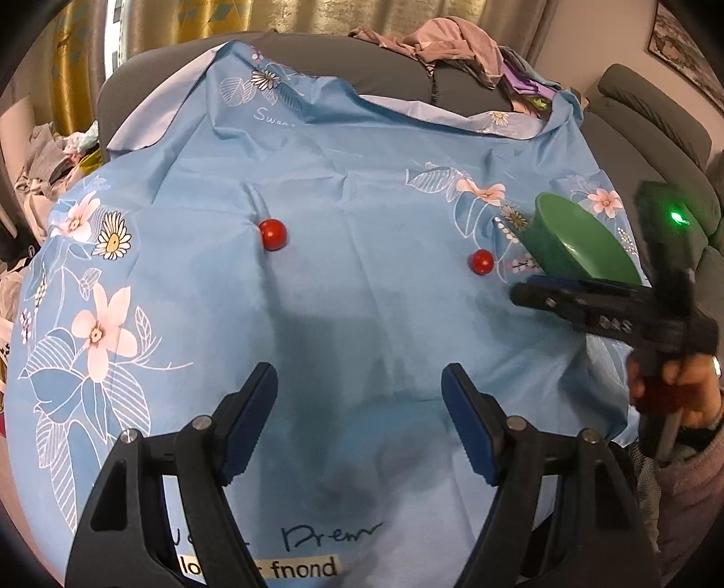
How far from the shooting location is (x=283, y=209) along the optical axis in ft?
0.91

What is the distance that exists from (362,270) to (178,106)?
481 mm

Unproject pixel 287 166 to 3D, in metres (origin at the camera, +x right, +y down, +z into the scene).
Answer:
(-0.088, -0.151, 0.293)

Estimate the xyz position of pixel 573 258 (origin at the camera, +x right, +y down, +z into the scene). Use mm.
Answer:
(210, -36, 216)

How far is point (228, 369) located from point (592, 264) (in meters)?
0.50

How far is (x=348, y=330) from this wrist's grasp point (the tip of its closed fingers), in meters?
0.08

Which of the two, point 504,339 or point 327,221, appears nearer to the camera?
point 504,339

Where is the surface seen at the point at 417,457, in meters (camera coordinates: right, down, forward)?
(0.030, 0.090, 0.133)

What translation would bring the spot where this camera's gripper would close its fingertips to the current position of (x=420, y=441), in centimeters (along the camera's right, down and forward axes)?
(3.2, 4.7, 0.7)

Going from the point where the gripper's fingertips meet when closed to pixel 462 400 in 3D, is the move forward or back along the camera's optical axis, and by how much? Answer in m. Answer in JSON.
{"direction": "back", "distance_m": 0.041}

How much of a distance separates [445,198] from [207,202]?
0.29 m

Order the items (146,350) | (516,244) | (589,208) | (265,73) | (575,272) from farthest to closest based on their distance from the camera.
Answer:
(589,208), (265,73), (516,244), (575,272), (146,350)

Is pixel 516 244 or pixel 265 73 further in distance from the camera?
pixel 265 73

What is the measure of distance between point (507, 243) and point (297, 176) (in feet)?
0.82

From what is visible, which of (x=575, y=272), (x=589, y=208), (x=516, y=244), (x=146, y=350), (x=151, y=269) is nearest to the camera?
(x=146, y=350)

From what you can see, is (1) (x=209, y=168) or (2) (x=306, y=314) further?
(1) (x=209, y=168)

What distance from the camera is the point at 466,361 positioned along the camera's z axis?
21.1 centimetres

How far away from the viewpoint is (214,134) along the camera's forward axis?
1.149ft

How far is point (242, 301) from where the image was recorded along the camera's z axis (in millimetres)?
183

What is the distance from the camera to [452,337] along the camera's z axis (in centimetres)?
22.5

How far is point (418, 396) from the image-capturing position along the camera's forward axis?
187 millimetres

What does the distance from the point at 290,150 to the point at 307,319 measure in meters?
0.23

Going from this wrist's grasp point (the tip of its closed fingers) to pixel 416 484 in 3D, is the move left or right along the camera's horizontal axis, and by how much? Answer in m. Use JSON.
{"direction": "right", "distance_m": 0.030}

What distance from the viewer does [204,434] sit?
64 millimetres

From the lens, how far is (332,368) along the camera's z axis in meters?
0.19

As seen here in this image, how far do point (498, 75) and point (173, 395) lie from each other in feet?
2.84

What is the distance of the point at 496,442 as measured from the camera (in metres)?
0.07
